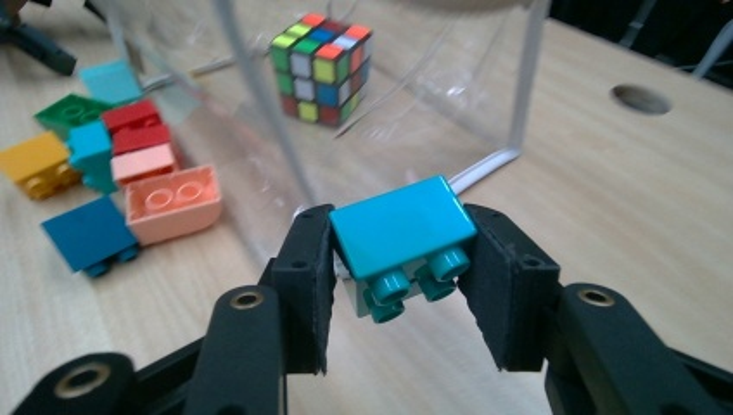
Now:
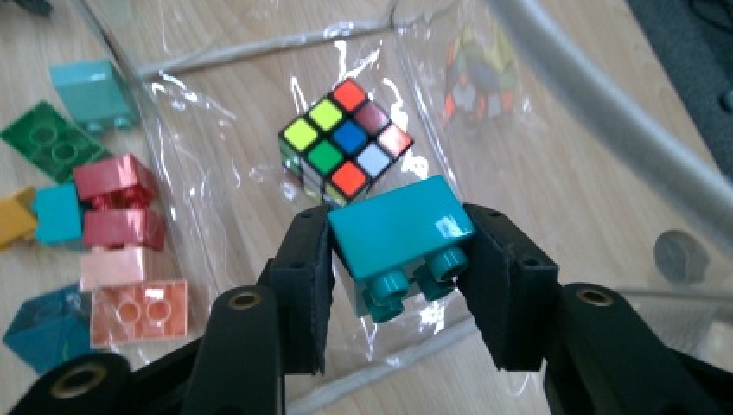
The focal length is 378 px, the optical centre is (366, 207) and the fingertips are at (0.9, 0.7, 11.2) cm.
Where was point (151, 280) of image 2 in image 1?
[178, 169]
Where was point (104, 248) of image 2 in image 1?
[132, 150]
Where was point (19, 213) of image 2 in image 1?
[55, 144]
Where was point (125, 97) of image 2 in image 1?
[137, 83]
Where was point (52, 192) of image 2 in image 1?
[84, 128]
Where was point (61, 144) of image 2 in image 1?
[88, 113]
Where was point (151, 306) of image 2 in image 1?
[181, 189]
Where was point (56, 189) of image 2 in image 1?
[87, 125]
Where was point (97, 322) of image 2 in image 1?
[133, 204]
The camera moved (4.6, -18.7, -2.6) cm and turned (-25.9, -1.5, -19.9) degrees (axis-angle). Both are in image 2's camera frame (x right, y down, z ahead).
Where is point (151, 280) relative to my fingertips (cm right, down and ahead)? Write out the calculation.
Same point in image 1: (178, 169)
Lens distortion: small
Without the rotation = (178, 169) rotated by (25.9, 1.5, 19.9) degrees = (214, -100)
Shift in y = -100 - 280 = -380 px
Pixels from centre = -100 - 207 = -307 px
Depth = (focal length * move down - pixels from centre * move ahead) / shift = (378 * (-18.7) - (-307) * (-2.6)) / (-380) = (-7068.6 - 798.2) / (-380) = -7866.8 / (-380) = 20.7 cm
Right of the camera ≈ -11.9 cm
Down from the camera ≈ 4.1 cm
From the fingertips = (right, down, depth) - fingertips = (-11.9, 4.1, 20.7) - (0.9, 0.7, 11.2) = (-12.8, 3.4, 9.5) cm
Is that point where the fingertips would close? no
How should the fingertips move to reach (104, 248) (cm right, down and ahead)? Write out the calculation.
Same point in image 1: (132, 150)
Lens distortion: small
Without the rotation = (132, 150) rotated by (25.9, 1.5, 19.9) degrees = (162, -150)
Shift in y = -150 - 248 = -398 px
Pixels from centre = -150 - 207 = -357 px
Depth = (focal length * move down - pixels from centre * move ahead) / shift = (378 * (-18.7) - (-357) * (-2.6)) / (-398) = (-7068.6 - 928.2) / (-398) = -7996.8 / (-398) = 20.1 cm
Right of the camera ≈ -14.1 cm
Down from the camera ≈ 2.2 cm
From the fingertips = (right, down, depth) - fingertips = (-14.1, 2.2, 20.1) - (0.9, 0.7, 11.2) = (-15.0, 1.5, 8.9) cm
Is that point where the fingertips would close? no
